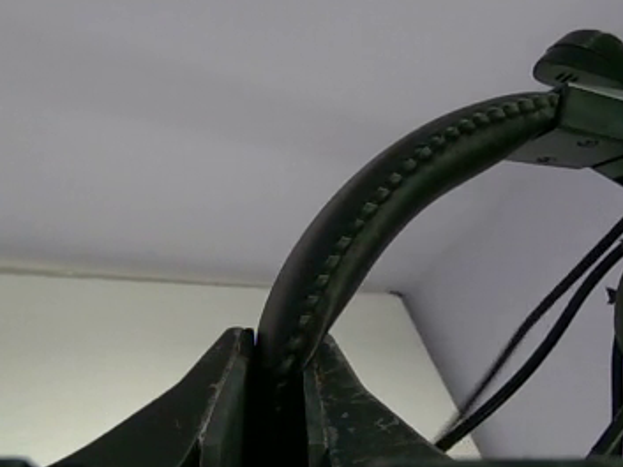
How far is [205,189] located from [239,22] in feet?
0.702

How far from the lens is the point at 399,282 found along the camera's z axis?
109.7 centimetres

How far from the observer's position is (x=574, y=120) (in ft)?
0.499

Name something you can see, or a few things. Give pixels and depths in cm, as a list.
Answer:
- headband (389,187): 13.2 cm

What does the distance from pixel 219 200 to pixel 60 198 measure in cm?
17.7

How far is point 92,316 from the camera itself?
2.511ft

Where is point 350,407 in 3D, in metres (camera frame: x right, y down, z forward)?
(0.005, 0.025, 0.096)

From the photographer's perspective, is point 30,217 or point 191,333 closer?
point 30,217

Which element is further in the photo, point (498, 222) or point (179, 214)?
point (498, 222)

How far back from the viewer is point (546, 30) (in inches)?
30.66

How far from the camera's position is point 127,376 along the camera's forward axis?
0.734 m

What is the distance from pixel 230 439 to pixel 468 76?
2.447 feet

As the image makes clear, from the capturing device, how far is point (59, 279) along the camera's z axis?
776 mm

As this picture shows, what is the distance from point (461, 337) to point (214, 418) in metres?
0.971

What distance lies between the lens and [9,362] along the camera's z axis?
67.2cm

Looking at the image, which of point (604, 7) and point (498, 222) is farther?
point (498, 222)

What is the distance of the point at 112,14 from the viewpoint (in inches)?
23.00

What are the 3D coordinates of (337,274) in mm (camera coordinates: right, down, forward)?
(5, 8, 126)
